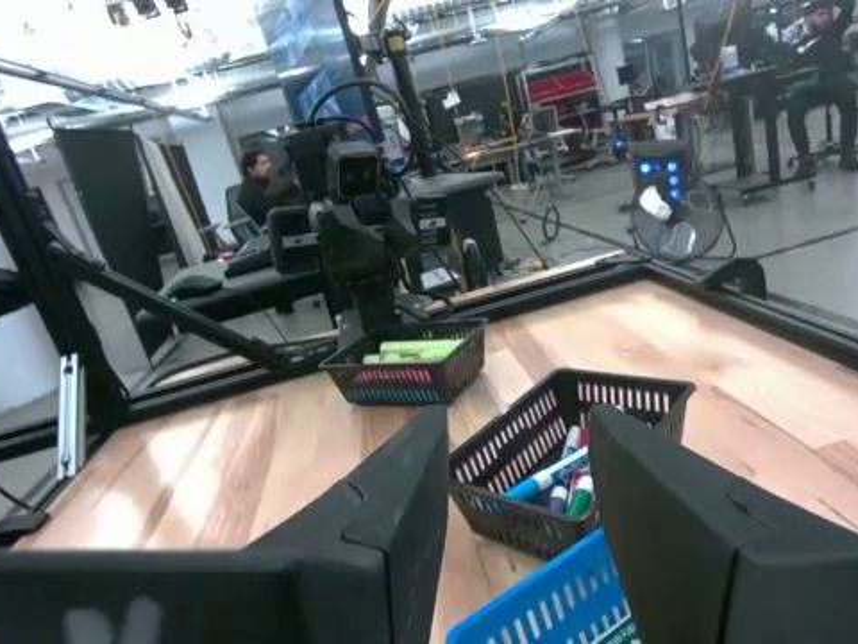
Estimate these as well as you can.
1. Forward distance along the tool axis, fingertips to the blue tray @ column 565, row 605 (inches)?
~4.0 inches.
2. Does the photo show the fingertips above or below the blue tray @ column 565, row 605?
Above.
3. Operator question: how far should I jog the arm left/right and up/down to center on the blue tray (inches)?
1.4 inches to the right, 5.9 inches down.
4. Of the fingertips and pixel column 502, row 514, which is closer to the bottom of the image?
Pixel column 502, row 514.
